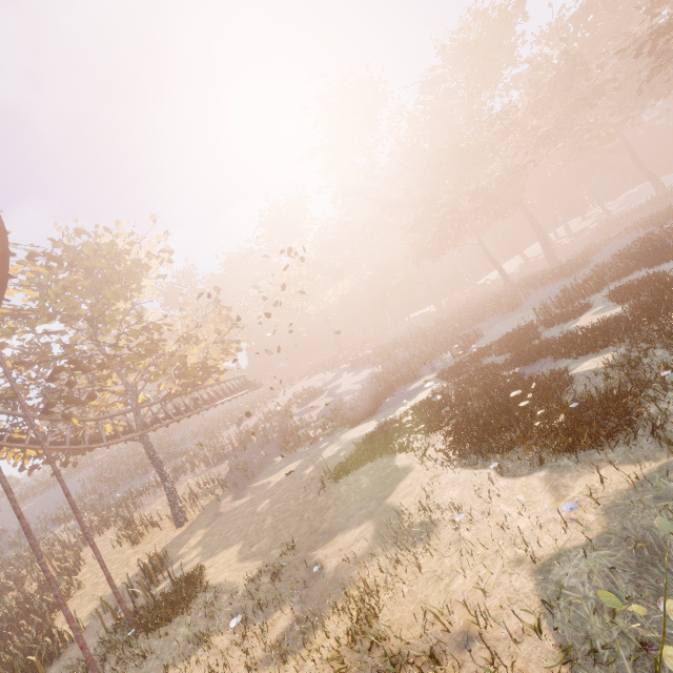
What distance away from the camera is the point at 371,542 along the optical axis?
9.36 meters

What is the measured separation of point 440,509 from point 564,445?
3304 millimetres

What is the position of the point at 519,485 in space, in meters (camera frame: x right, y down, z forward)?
(4.04, 3.28, 7.41)

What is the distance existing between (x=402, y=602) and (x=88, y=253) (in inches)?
934

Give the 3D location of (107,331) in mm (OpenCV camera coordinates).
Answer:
(-14316, -296, 21062)

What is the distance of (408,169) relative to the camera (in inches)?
1858

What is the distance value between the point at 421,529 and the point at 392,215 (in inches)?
1694

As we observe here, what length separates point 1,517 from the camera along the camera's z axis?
140ft

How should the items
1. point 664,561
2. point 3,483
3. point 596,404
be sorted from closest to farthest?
point 664,561 → point 596,404 → point 3,483

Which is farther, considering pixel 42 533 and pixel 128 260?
pixel 42 533

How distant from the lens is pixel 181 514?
70.6ft

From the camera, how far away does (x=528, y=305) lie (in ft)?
108

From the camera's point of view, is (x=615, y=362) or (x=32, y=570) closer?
(x=615, y=362)

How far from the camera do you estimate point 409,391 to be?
79.1ft

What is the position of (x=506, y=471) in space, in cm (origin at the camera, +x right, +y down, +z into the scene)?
(414, 330, 821)

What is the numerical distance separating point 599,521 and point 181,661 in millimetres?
10438

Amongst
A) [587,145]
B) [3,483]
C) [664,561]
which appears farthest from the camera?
[587,145]

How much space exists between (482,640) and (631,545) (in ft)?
8.70

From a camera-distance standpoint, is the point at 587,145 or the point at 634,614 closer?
the point at 634,614

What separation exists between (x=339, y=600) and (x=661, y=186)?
251 feet

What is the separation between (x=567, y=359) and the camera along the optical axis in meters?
13.2

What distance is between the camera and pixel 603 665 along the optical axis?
161 inches

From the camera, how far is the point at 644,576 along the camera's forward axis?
189 inches
